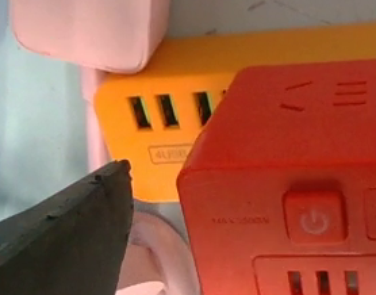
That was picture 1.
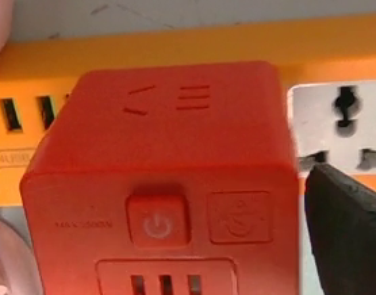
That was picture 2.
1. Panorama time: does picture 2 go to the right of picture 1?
Yes
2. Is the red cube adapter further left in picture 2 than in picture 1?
Yes
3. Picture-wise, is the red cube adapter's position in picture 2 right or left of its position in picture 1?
Left
